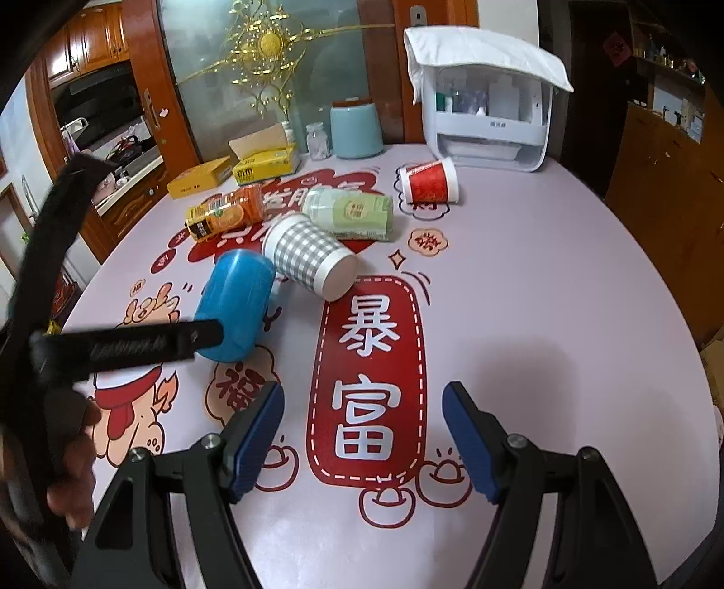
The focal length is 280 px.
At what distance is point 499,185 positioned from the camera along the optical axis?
16.77 inches

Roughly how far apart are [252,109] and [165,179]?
4.192 ft

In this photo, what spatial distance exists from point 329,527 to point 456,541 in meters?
0.092

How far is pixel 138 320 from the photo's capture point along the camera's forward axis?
30.9 centimetres

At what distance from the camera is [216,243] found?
394 millimetres

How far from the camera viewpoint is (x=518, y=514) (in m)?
0.047

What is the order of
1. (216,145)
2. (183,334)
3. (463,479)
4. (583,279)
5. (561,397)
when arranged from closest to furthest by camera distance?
(183,334) < (463,479) < (561,397) < (583,279) < (216,145)

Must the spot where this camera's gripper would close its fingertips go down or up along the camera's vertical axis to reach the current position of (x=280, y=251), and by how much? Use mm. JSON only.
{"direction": "up", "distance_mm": 96}

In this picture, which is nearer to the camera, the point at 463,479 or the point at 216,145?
the point at 463,479

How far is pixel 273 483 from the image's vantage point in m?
0.177

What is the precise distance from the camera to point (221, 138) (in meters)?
0.609

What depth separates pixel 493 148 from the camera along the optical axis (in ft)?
1.443

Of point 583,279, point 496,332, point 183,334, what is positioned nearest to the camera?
point 183,334

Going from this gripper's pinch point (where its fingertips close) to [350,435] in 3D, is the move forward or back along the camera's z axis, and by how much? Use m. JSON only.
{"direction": "forward", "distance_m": 0.070}

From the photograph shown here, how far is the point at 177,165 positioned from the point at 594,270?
3.500 ft

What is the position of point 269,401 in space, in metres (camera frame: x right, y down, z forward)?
(-0.037, 0.036, 0.103)

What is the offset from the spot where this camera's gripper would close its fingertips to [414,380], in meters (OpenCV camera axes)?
(0.041, 0.020, 0.093)

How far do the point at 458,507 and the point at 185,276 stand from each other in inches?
17.12

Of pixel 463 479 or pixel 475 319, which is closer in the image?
pixel 463 479

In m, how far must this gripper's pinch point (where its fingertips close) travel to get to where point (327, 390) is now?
0.105

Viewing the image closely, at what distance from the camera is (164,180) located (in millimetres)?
1301

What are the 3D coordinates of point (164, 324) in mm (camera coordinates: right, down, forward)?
(-93, 6, 105)

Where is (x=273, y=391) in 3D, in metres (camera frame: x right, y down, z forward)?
(-0.038, 0.033, 0.109)

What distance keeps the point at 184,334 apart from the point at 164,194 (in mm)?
1875

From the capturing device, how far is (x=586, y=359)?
0.679ft

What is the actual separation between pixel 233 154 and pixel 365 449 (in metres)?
0.824

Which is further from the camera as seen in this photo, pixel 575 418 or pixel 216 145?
pixel 216 145
